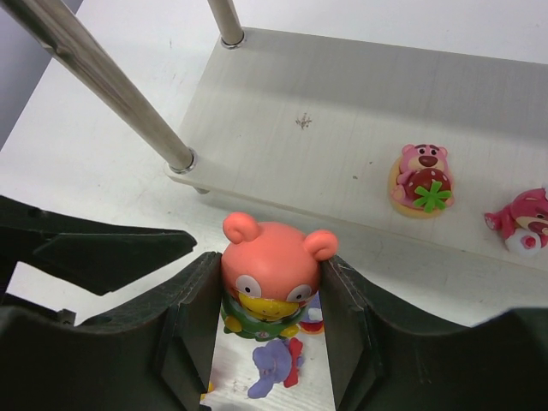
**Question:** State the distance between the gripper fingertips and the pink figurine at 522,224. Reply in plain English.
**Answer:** Approximately 0.205m.

